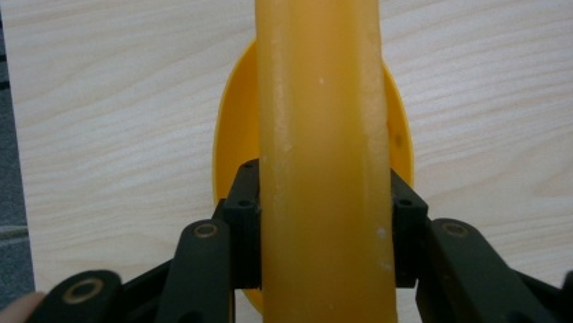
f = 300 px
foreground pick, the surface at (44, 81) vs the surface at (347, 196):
surface at (347, 196)
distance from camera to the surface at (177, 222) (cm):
16.8
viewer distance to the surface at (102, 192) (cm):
17.0
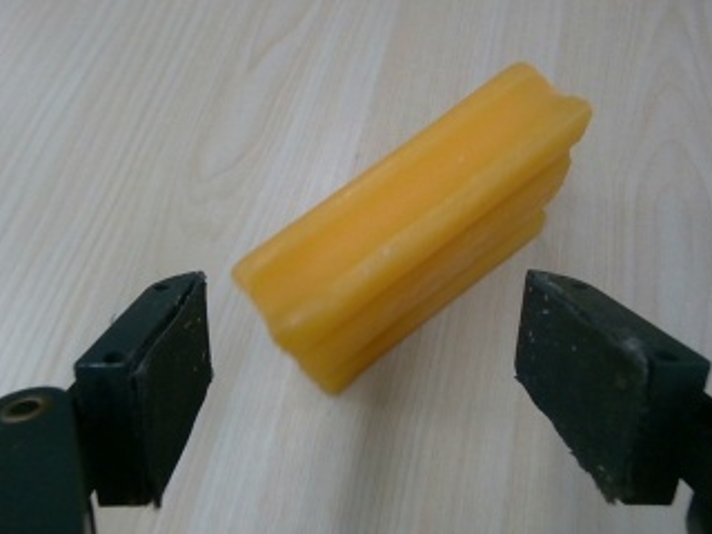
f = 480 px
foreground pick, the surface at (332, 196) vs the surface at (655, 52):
surface at (332, 196)
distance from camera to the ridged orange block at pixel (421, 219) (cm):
12.6
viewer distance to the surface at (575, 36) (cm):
23.7
